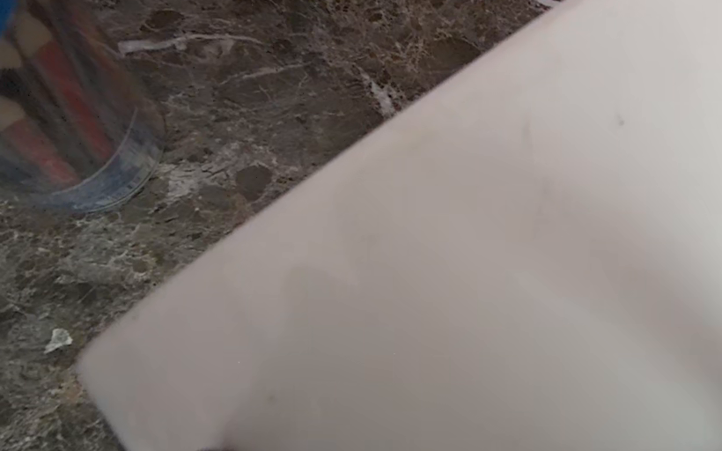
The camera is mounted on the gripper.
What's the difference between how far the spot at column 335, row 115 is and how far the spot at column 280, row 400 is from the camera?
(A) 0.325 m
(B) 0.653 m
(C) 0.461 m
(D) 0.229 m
D
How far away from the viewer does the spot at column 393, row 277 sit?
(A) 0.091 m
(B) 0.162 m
A
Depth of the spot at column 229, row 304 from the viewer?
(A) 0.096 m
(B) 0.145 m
A
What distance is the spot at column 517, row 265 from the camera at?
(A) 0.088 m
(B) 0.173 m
A
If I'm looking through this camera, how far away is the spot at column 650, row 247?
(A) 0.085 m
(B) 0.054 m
A
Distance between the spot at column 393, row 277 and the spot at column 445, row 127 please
0.022 m
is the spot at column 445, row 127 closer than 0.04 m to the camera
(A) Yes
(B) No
B
